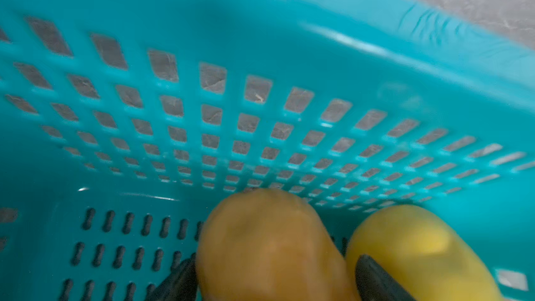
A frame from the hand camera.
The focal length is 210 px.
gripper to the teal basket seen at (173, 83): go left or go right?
left

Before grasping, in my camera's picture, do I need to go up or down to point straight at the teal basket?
up

